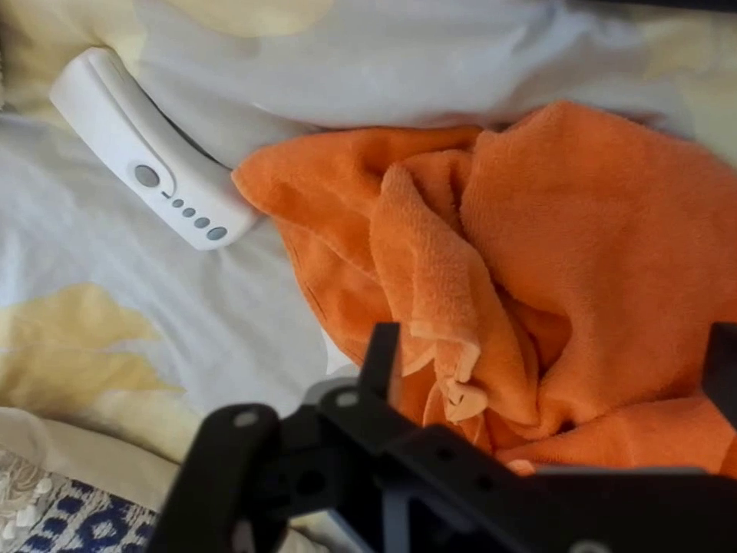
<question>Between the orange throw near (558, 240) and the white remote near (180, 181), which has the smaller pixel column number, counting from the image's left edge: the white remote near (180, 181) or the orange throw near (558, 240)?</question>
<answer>The white remote</answer>
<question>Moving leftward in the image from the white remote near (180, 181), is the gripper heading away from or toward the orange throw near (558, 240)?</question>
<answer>Away from</answer>
